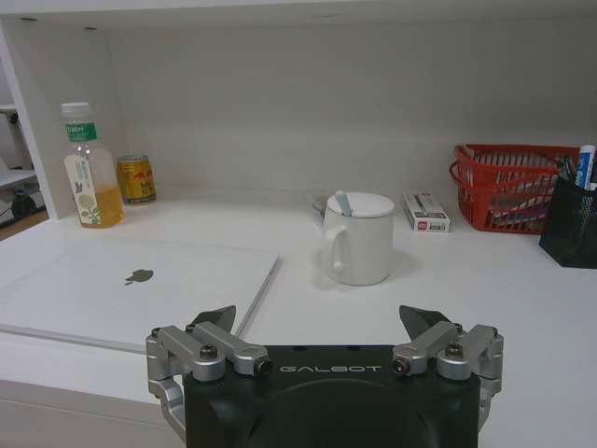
Tell me if the yellow-and-red can near [136, 180] is nearer to the camera than 30 cm.
a: No b: Yes
Answer: a: No
Roughly how far is the yellow-and-red can near [136, 180] from the point at [82, 197] in the actual scene?
a: 12.3 cm b: 24.1 cm c: 47.2 cm
Answer: a: 12.3 cm
Report the depth value at the white mug near [357, 239].
a: 43.7 cm b: 95.6 cm c: 29.6 cm d: 64.7 cm
Answer: a: 43.7 cm
